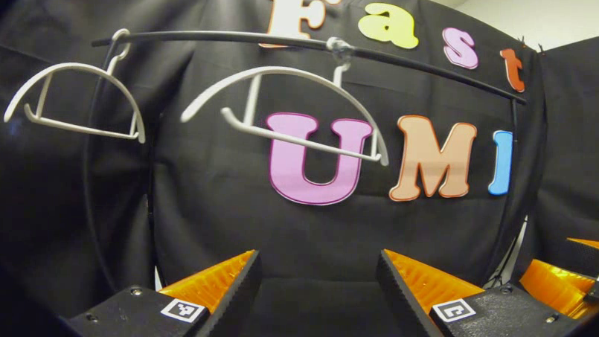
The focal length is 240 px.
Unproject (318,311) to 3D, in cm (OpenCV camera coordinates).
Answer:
(4.9, 56.0, 67.7)

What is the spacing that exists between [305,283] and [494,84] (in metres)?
1.103

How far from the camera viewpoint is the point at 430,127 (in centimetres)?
63.1

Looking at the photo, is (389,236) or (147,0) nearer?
(147,0)

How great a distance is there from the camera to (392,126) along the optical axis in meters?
0.647

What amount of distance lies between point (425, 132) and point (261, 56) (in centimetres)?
57.3

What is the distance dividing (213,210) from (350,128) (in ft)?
1.524

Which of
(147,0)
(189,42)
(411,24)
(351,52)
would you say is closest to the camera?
(351,52)

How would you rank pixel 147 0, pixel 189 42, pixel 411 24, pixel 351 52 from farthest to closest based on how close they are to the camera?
pixel 411 24 → pixel 189 42 → pixel 147 0 → pixel 351 52

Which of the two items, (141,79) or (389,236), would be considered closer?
(141,79)

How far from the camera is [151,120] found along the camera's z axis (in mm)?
534

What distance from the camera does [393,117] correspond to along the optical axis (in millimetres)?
644

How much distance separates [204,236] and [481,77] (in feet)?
3.804

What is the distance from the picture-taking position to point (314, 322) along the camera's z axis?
2.226 ft

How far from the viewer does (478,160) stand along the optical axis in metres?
0.649

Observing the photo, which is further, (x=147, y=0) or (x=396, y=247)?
(x=396, y=247)

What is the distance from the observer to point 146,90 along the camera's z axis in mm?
474

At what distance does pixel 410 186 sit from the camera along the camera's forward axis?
650mm

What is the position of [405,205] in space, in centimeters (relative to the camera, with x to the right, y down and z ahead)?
(32.1, 13.7, 66.8)

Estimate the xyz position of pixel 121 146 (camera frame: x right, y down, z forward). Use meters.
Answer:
(-0.437, -0.043, 0.460)

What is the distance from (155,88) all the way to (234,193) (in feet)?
1.267

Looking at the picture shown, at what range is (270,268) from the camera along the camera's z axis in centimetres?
66.0

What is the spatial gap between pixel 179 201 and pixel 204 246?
0.164m
